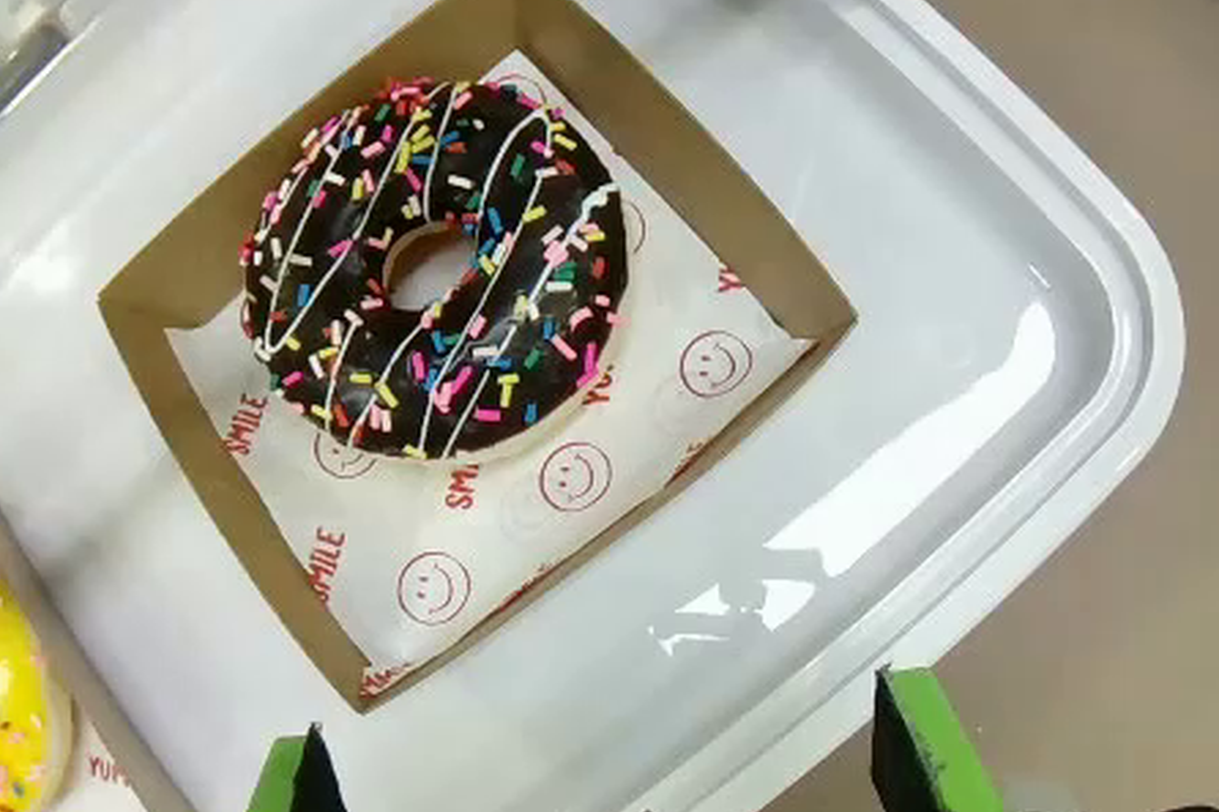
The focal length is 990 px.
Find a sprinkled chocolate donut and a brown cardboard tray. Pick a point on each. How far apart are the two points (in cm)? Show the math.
Sprinkled chocolate donut: pixel (452, 378), depth ≈ 21.3 cm
Brown cardboard tray: pixel (187, 272), depth ≈ 25.2 cm
Gap across the image ≈ 8.3 cm
Depth gap = 25.2 − 21.3 = 3.9 cm
Distance = √(gap across the image² + depth gap²) = √(8.3² + 3.9²) = 9.2 cm
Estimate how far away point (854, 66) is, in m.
0.238
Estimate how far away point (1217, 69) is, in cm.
23.6
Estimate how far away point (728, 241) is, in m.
0.239
